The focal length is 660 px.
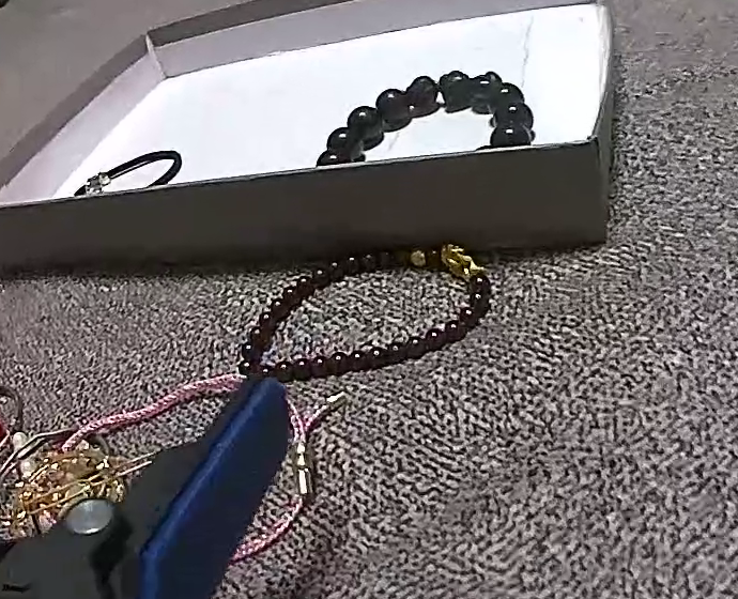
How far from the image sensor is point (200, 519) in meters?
0.086

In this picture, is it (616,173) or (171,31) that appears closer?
(616,173)

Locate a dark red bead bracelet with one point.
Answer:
[377, 326]

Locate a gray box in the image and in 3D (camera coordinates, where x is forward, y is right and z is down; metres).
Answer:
[291, 219], at (0.206, -0.025, -0.024)

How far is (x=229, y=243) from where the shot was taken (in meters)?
0.222

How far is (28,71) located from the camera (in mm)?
546

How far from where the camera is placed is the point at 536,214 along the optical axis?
7.09 inches

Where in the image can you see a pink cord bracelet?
(184,412)

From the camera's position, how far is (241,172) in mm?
282

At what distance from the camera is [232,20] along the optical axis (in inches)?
14.59

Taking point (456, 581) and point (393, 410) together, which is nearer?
point (456, 581)

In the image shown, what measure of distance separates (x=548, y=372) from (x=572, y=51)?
175 millimetres

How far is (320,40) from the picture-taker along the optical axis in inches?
14.16

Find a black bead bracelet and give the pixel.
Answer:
(430,118)

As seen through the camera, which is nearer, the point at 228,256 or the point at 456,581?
the point at 456,581

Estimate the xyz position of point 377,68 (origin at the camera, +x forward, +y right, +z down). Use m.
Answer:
(0.316, 0.001, -0.114)

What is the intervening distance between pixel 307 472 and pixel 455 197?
0.280 ft

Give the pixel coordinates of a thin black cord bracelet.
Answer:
(136, 174)

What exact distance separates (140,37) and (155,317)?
9.98 inches

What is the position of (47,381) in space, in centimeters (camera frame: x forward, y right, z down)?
(21.5, -11.6, 3.2)

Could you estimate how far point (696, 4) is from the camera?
0.276 metres

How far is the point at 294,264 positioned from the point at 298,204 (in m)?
0.025
